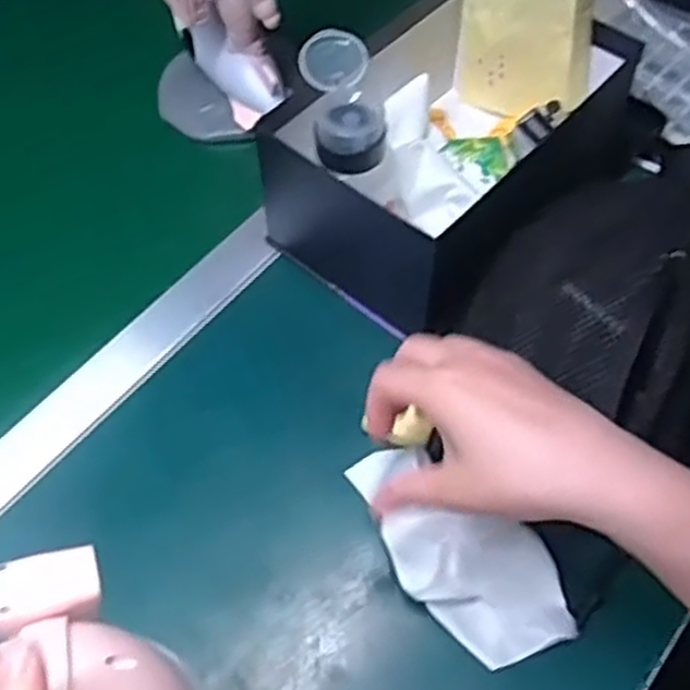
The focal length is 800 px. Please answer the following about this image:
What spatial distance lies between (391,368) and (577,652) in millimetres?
186

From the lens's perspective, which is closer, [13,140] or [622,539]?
[622,539]

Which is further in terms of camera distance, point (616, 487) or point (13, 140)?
point (13, 140)

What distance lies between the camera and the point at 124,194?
895 millimetres

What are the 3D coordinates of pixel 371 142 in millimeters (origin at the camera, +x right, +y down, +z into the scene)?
(15, -123, 495)

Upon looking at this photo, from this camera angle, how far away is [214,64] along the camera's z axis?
632 mm

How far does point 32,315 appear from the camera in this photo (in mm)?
881

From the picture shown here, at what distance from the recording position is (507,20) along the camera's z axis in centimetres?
59.0

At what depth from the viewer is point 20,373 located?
0.873 meters

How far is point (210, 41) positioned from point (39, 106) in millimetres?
302

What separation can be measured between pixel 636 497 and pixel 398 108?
0.345 m

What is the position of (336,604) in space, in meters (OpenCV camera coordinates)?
(-0.005, 0.147, 0.453)

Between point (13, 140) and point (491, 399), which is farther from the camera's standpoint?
point (13, 140)

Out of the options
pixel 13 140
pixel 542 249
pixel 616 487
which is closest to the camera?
pixel 616 487

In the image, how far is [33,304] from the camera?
88.0cm

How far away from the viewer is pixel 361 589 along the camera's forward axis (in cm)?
45.7

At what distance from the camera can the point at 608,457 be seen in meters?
0.350

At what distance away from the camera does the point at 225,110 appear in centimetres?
64.8

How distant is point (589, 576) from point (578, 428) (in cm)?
13.1

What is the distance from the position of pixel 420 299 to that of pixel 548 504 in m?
0.181

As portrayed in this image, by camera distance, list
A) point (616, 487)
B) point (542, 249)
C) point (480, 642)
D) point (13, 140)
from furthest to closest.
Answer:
point (13, 140) → point (542, 249) → point (480, 642) → point (616, 487)

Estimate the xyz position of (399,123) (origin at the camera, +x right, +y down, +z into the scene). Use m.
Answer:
(0.039, -0.159, 0.587)

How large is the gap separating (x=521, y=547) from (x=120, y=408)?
0.873 feet
